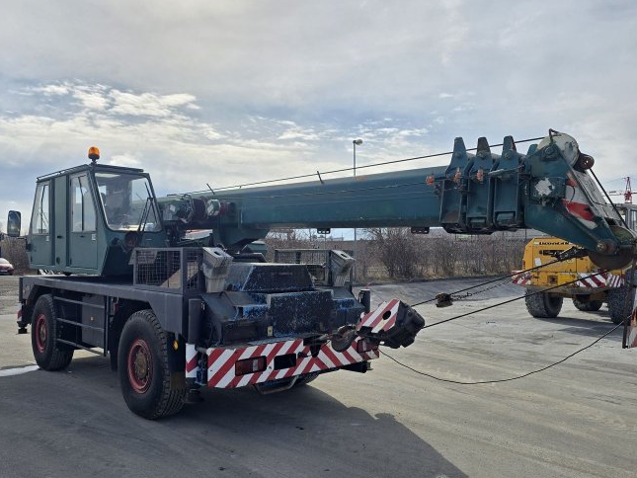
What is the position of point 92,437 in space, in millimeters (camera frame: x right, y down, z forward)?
(-2135, 1870, 5454)

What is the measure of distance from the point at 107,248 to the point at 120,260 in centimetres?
27

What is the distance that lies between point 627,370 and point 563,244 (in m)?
5.84

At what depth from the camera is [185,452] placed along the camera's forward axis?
5053 millimetres

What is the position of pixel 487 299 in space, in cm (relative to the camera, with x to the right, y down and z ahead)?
(630, 227, 2159)

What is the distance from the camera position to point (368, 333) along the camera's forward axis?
5.87 metres

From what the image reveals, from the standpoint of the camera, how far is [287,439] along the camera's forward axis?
5.38 metres

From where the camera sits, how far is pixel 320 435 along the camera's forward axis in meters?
5.50

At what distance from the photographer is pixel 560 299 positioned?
15.4m

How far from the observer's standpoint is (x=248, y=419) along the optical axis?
6.02 m

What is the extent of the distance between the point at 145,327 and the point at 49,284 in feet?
10.4

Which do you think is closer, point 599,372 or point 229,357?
point 229,357

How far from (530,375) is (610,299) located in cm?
648

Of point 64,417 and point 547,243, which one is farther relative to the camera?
point 547,243

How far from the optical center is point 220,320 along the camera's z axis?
5390 mm

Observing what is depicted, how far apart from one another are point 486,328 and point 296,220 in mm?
7897

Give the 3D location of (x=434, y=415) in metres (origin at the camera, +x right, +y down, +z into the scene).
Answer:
(1.22, 1.87, 6.11)

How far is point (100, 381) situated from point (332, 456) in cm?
418

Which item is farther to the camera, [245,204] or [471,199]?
[245,204]

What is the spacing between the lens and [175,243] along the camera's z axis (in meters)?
7.90

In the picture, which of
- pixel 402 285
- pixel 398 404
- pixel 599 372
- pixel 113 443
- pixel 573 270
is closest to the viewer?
pixel 113 443

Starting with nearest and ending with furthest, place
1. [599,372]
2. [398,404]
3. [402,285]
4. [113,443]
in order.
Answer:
[113,443], [398,404], [599,372], [402,285]

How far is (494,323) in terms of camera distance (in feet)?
46.0
